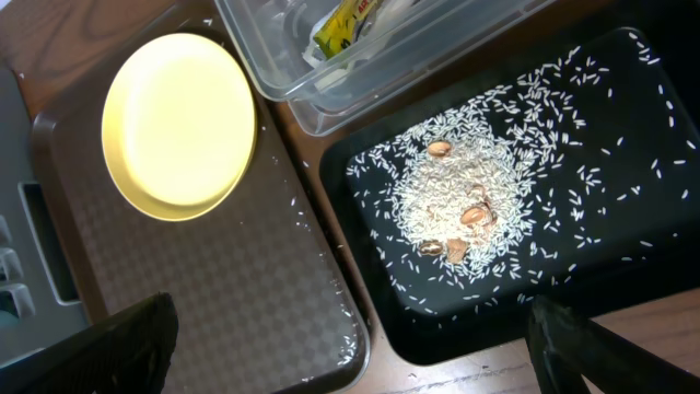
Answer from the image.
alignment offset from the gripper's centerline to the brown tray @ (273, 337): left by 0.072 metres; down by 0.197 metres
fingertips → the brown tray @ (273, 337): 0.278 metres
